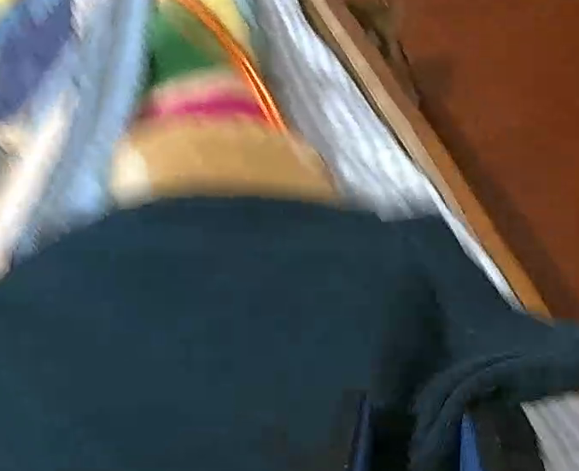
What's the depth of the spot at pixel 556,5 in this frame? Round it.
99 cm
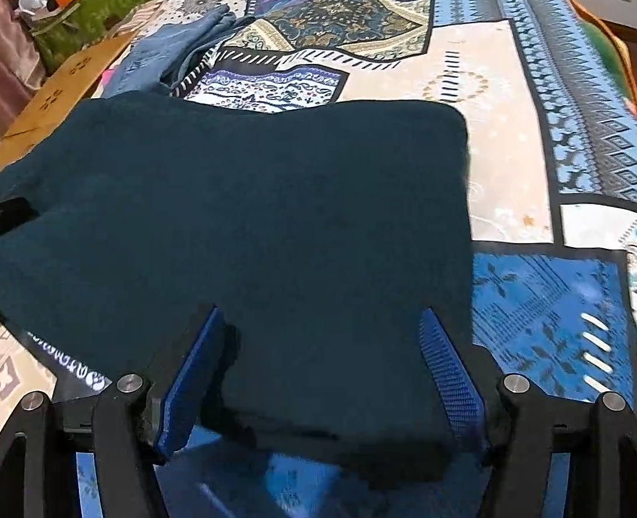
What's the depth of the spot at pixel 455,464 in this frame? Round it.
10 cm
